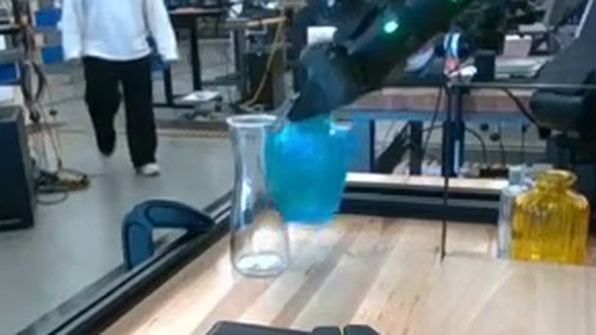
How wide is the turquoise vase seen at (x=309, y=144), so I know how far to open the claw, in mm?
76
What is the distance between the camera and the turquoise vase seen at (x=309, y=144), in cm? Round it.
61
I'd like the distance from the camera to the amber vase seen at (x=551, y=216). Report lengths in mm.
556
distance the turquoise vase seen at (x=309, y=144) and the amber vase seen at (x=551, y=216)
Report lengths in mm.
218
